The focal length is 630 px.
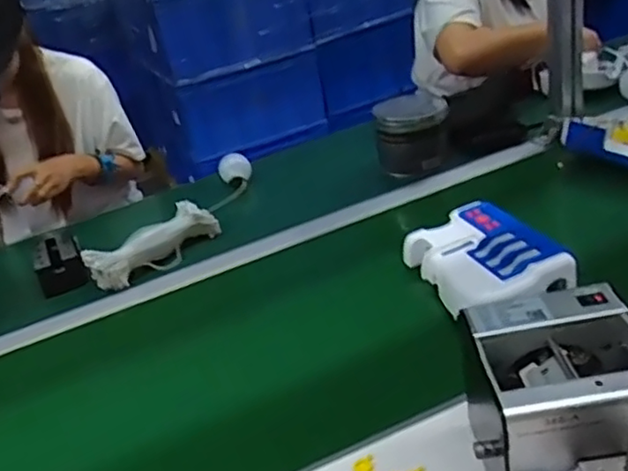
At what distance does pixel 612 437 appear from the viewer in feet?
1.546

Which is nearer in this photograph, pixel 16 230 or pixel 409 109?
pixel 409 109

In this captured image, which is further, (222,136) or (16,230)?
(222,136)

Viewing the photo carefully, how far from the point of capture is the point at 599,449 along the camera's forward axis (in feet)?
1.553

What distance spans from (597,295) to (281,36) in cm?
162.5

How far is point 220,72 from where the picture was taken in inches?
79.44

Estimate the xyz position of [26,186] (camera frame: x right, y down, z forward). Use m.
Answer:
(-0.533, -0.091, 1.143)

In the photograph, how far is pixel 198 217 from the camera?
1.013m

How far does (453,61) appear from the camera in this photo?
124.8 centimetres

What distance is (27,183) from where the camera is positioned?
114.3cm

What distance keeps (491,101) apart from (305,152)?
0.396 metres

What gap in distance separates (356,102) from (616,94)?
4.003ft

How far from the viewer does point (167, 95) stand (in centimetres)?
216.5

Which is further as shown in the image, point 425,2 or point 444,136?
point 425,2

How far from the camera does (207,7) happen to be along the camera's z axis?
1878 millimetres

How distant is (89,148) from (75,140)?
0.033 metres

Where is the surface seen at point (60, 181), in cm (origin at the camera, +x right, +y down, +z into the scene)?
(-48.4, -10.4, 117.8)

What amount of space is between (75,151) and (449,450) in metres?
1.006

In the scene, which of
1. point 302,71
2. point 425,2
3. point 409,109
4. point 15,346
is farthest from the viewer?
point 302,71

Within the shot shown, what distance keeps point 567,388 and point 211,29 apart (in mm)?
1729

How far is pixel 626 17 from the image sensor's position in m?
1.139

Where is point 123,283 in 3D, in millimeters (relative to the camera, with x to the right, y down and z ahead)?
(-287, 72, 939)

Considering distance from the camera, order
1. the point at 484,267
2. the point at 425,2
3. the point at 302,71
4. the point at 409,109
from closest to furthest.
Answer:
1. the point at 484,267
2. the point at 409,109
3. the point at 425,2
4. the point at 302,71
